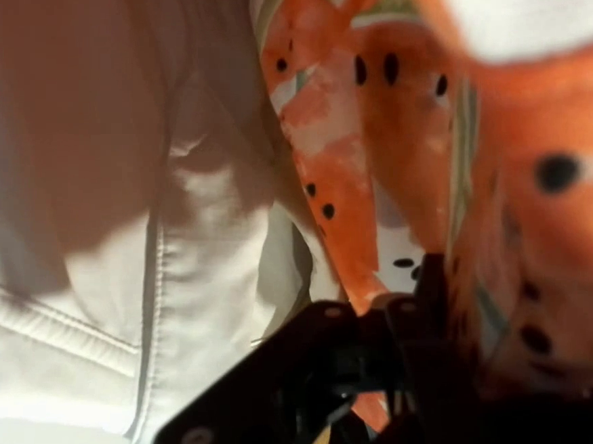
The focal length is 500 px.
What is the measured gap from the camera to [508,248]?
0.078 metres

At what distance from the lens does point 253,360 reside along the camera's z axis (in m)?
0.107

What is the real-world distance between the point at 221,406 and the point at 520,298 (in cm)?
5.7

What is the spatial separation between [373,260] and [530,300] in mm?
93

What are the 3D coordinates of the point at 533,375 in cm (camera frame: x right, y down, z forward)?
(4.2, 2.8, 8.4)

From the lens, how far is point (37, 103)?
0.504ft

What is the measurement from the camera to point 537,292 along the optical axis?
0.075 m

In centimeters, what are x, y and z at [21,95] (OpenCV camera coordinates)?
(-7.6, -3.5, 14.8)

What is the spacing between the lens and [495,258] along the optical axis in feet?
0.273

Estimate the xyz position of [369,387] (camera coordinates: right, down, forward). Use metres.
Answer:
(0.018, 0.041, 0.122)

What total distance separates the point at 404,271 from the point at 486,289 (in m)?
0.068

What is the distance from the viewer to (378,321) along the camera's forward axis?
122 mm

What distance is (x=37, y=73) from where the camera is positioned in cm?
15.2

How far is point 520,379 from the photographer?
0.087 m

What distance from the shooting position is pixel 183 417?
0.301 ft

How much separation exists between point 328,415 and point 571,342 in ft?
0.211

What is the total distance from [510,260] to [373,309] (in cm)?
5.4
